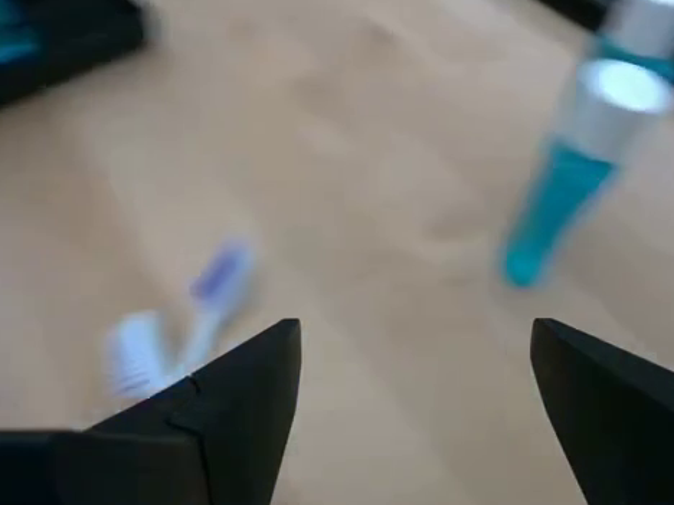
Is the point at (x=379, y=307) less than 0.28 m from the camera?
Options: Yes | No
Yes
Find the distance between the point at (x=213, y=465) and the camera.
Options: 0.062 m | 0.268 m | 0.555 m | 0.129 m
0.062 m
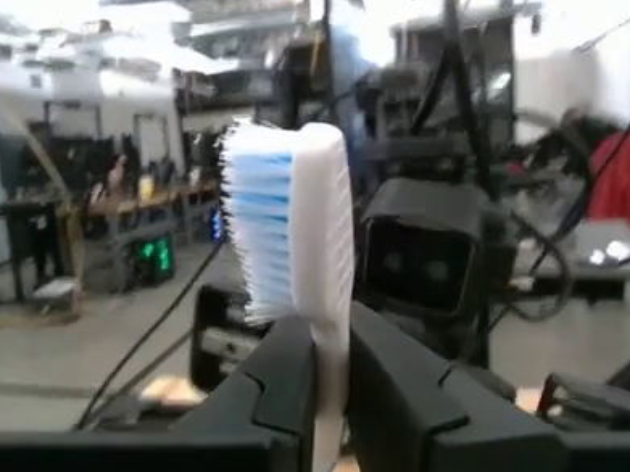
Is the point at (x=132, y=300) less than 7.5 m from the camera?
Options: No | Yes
Yes
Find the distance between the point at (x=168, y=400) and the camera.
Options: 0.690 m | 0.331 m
0.690 m
